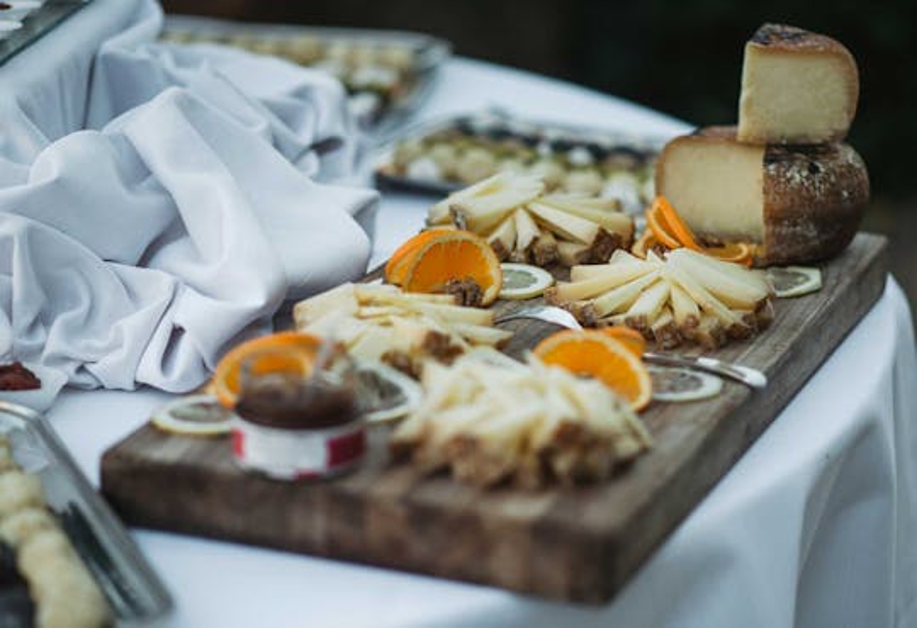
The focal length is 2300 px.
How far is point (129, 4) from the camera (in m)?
2.020
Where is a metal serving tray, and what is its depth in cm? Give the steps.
Location: (510, 134)
Opposite edges: (374, 158), (666, 138)
Apparent span = sqrt((666 - 374)^2 + (158 - 138)^2) = 293 px
True span ≈ 29.4 cm
Distance = focal length * true span / apparent span = 2300 * 29.4 / 293 = 230.8 cm
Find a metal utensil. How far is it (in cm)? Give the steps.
Location: (647, 357)
Opposite edges: (498, 316), (766, 384)
Apparent span = sqrt((766 - 498)^2 + (384 - 316)^2) = 276 px
True span ≈ 19.0 cm
Distance = focal length * true span / apparent span = 2300 * 19.0 / 276 = 158.3 cm
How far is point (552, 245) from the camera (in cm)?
182.9
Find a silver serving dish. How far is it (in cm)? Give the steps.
Location: (328, 36)
Opposite edges: (165, 19), (433, 80)
Apparent span = sqrt((433 - 165)^2 + (80 - 19)^2) = 275 px
True span ≈ 31.7 cm
Distance = focal length * true span / apparent span = 2300 * 31.7 / 275 = 265.1 cm
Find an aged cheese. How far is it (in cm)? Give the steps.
Location: (766, 194)
Opposite edges: (656, 172), (861, 213)
Apparent span = sqrt((861 - 656)^2 + (213 - 172)^2) = 209 px
True span ≈ 16.8 cm
Distance = focal length * true span / apparent span = 2300 * 16.8 / 209 = 184.9 cm
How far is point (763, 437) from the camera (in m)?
1.583
